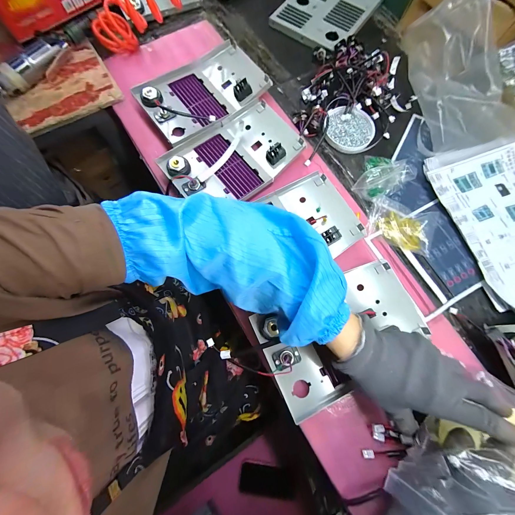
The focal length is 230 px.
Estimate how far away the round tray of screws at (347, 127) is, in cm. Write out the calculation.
Opposite edges: (325, 130), (375, 130)
Actual size across the view ~ 9.6 cm
Size in the image = 375 - 325 = 50 px
Distance = focal length * actual size / size in the image = 230 * 9.6 / 50 = 44.2 cm
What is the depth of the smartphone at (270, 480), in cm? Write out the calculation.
Opposite edges: (239, 477), (294, 486)
Actual size across the view ~ 14.9 cm
Size in the image = sqrt((294 - 239)**2 + (486 - 477)**2) = 56 px
Distance = focal length * actual size / size in the image = 230 * 14.9 / 56 = 61.2 cm
